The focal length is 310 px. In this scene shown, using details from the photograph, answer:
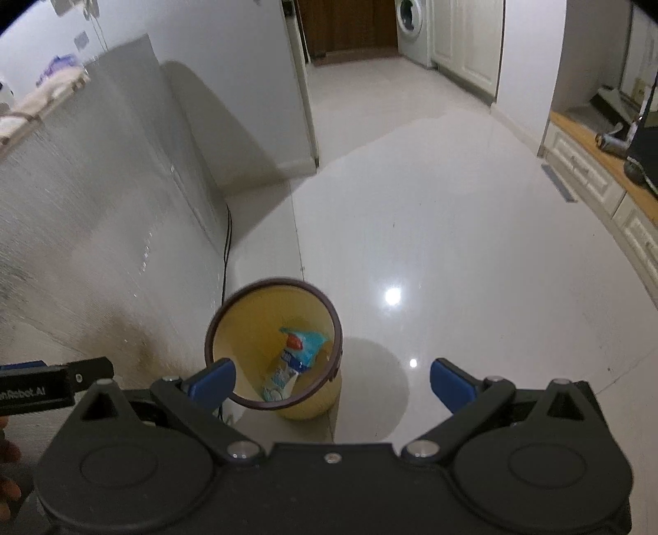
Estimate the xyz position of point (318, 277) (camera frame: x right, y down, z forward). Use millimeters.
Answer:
(-51, -25, 893)

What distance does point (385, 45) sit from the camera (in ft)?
7.548

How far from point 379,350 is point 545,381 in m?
0.454

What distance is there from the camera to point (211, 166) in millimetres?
1051

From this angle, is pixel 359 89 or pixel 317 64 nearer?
pixel 359 89

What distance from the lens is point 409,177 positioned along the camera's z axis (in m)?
1.106

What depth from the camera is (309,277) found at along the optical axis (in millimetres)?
897

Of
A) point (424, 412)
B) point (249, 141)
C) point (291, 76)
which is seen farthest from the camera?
point (249, 141)

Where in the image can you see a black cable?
(224, 277)

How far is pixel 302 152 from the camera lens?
111.1 centimetres

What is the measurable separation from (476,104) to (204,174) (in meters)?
1.586

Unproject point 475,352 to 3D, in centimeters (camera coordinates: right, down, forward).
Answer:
(35.2, 16.6, 70.4)

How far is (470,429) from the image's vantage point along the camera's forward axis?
0.063m

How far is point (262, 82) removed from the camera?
2.760 feet

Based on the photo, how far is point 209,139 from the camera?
0.962 meters

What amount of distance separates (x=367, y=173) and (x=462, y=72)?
48.94 inches

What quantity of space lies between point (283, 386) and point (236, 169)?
0.858 metres

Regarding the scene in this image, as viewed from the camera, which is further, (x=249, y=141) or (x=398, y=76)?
(x=398, y=76)
